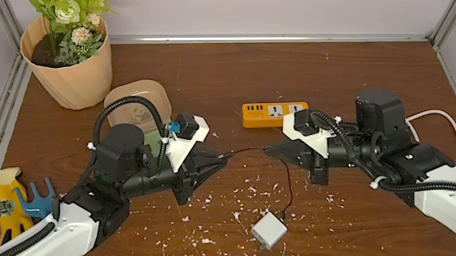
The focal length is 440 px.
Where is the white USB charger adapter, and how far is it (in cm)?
(269, 230), 86.6 cm
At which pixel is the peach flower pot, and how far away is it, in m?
(86, 85), 0.988 m
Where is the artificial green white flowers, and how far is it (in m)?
(72, 2), 0.927 m
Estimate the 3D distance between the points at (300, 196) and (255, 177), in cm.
10.4
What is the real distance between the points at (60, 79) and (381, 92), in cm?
66.0
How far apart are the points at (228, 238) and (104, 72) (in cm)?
44.9
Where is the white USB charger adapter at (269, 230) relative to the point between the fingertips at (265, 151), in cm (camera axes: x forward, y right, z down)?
11.3, 2.4, 17.6
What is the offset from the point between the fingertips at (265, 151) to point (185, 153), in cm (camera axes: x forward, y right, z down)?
-6.4, -13.5, -0.7
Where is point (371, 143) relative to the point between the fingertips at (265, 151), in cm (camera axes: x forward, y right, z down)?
-12.0, 13.6, -3.1
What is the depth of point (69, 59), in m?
1.00
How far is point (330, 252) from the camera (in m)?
0.86
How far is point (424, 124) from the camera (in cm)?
105.2
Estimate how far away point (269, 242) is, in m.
0.85
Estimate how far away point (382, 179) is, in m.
0.60
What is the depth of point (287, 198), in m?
0.94
